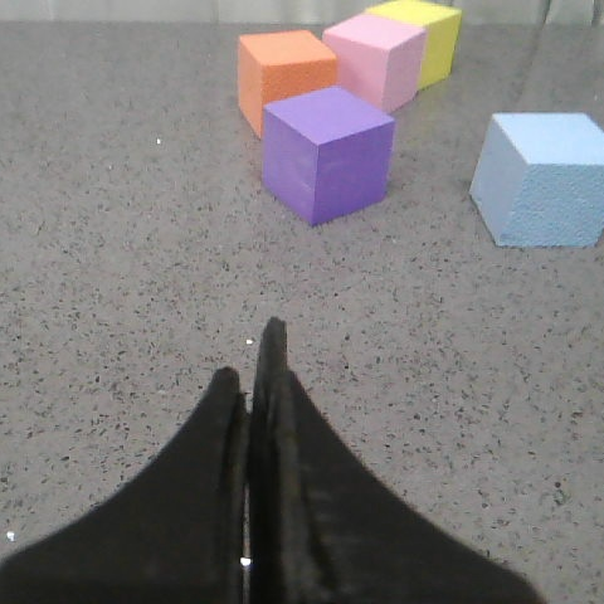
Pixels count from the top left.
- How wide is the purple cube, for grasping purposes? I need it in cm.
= 8.1
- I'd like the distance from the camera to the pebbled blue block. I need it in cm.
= 34.4
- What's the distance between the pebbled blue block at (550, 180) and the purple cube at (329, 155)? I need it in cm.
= 12.3
